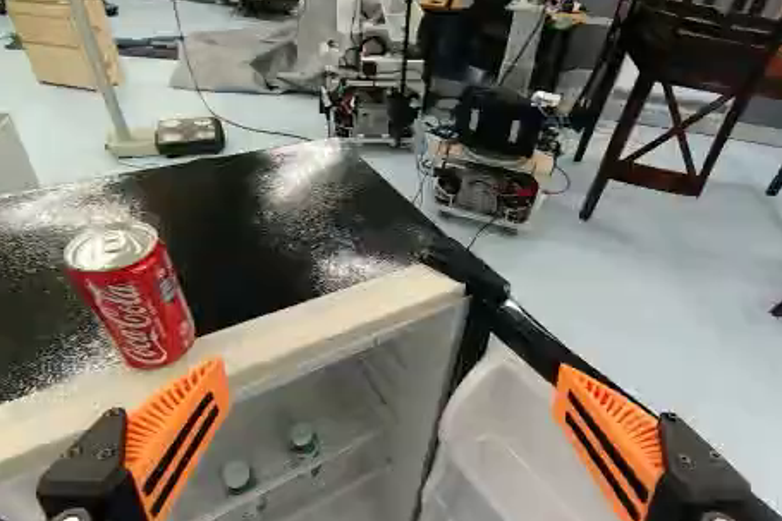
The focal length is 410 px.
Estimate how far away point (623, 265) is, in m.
1.777
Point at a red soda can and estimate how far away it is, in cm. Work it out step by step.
Pixel: (129, 296)
Endpoints: (94, 225), (180, 356)
Size in the image = √((180 − 94)² + (356 − 225)²) = 157 px
True size ≈ 11.2 cm
Distance from the camera = focal length × true size / size in the image = 410 × 11.2 / 157 = 29.2 cm
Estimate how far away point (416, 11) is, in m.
2.148
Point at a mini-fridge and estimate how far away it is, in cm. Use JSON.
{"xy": [346, 222], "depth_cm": 48.8}
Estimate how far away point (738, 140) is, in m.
3.054
